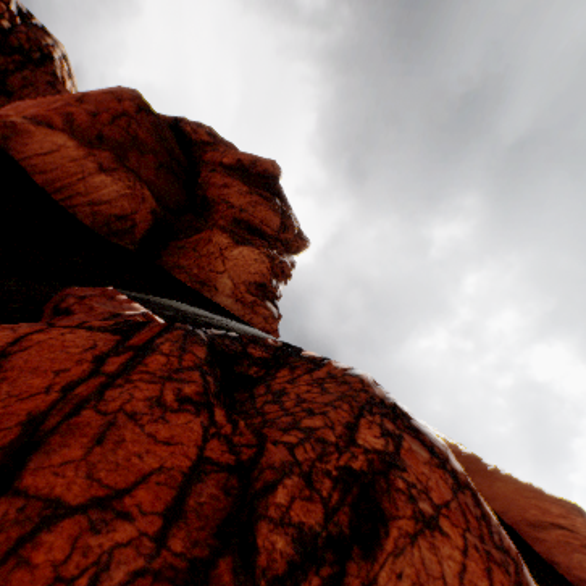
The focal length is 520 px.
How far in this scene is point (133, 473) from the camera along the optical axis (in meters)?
3.42

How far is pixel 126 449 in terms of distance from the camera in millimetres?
3590

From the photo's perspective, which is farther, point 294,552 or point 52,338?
point 52,338

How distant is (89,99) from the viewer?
19.1 m

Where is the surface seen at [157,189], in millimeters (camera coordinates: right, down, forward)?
(-5051, -3694, 19226)

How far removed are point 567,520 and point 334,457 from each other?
549 centimetres

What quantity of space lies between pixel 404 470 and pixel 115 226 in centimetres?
1474

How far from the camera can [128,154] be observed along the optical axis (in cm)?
1867

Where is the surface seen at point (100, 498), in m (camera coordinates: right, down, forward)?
(-1.30, 1.38, 3.24)

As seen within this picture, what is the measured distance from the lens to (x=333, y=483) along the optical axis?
3795 millimetres

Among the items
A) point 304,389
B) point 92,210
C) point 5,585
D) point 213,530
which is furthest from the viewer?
point 92,210

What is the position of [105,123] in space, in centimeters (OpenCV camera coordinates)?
(-664, -583, 1850)

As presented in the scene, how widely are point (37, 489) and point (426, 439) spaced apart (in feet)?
11.0

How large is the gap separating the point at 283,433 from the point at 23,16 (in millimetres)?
41506

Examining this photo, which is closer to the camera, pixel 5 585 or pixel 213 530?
pixel 5 585

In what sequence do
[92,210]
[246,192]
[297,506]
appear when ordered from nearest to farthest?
[297,506] < [92,210] < [246,192]

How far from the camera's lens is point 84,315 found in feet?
20.5

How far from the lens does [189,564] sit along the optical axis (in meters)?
3.09

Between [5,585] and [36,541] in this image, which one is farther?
[36,541]

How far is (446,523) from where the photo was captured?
407 centimetres

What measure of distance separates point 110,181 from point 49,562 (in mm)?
15750

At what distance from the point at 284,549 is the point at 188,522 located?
68 centimetres

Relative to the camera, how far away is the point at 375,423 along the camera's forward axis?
178 inches
